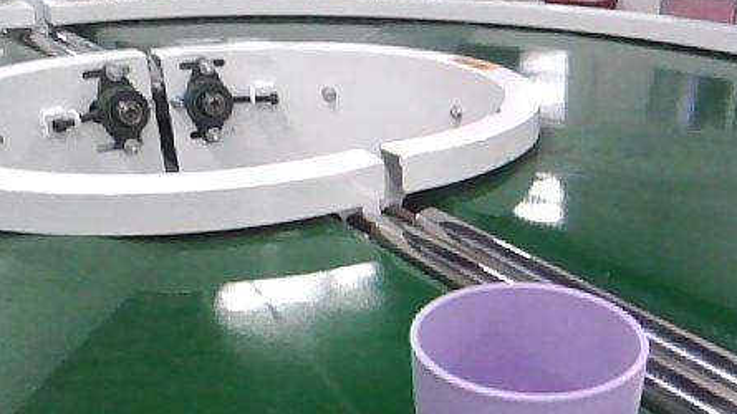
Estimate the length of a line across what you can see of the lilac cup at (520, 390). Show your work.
Actual size ≈ 7.1 cm
Edge pixels: (416, 399), (644, 380)
Apparent size = √((644 - 416)² + (399 - 380)²) = 229 px
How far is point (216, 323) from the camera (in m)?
0.480
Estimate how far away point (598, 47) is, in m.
1.353
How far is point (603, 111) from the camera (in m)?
0.967
